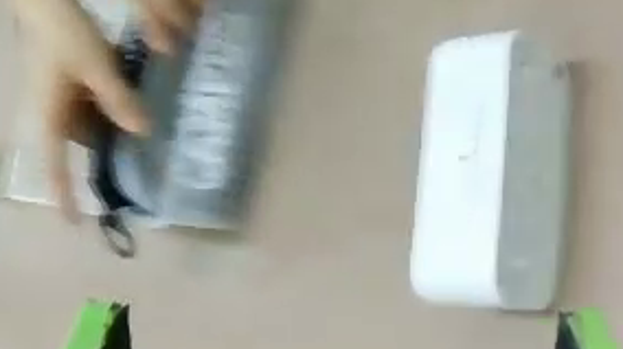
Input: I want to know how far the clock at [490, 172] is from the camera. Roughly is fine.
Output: Its depth is about 37 cm.
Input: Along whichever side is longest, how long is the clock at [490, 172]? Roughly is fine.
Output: around 14 cm
